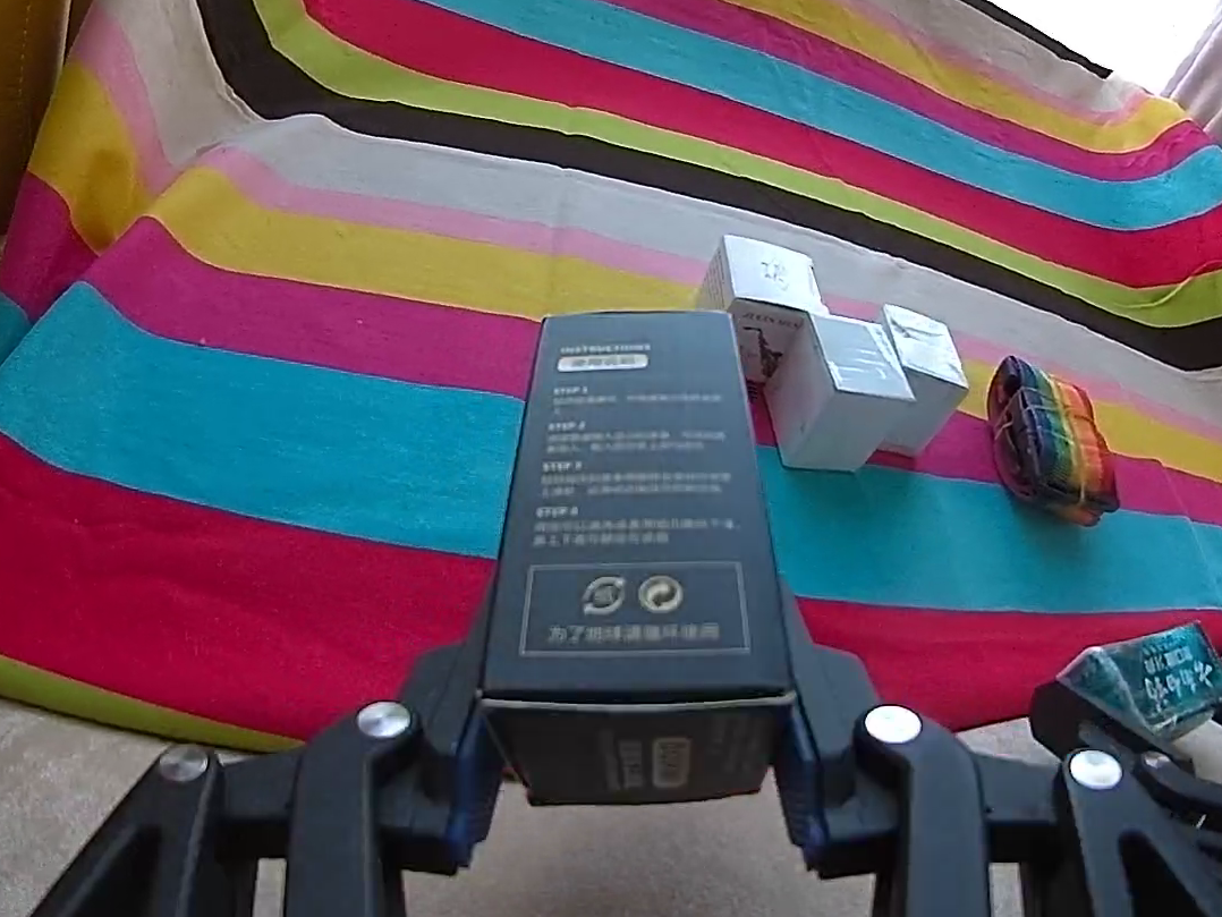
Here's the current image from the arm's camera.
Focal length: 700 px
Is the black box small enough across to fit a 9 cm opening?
Yes
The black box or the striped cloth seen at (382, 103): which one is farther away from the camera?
The striped cloth
